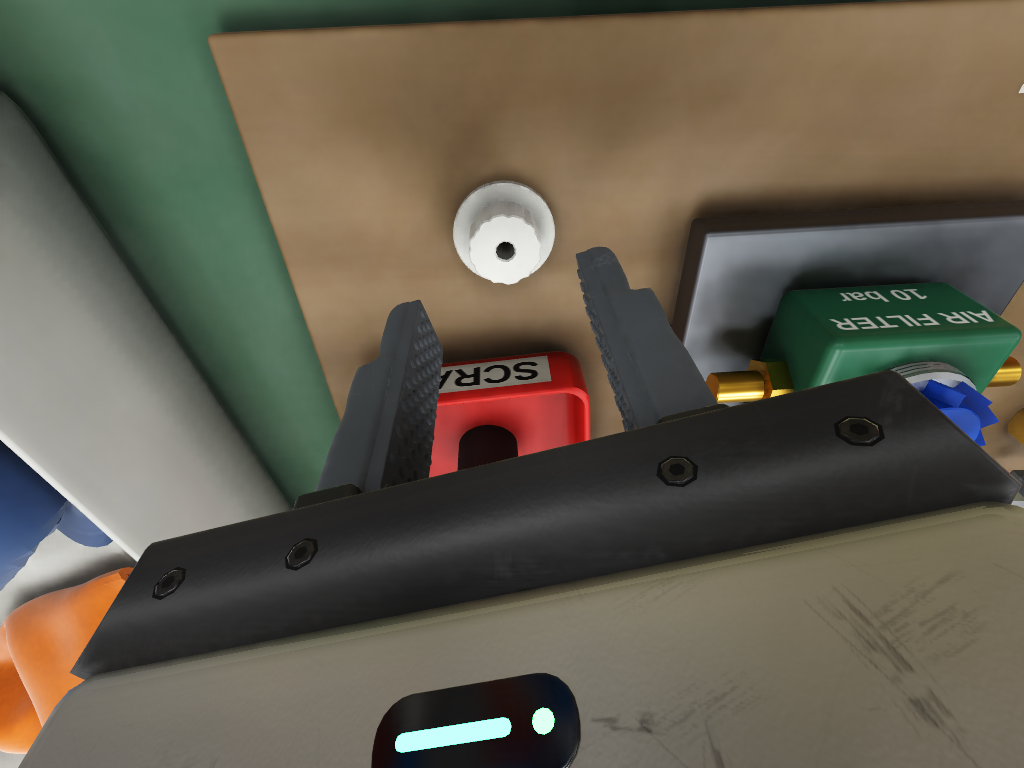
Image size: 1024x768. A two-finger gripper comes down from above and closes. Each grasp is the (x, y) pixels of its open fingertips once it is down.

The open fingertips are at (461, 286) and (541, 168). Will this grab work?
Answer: Yes

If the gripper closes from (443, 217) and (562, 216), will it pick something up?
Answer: Yes

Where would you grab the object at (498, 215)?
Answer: [[438, 225], [567, 232]]

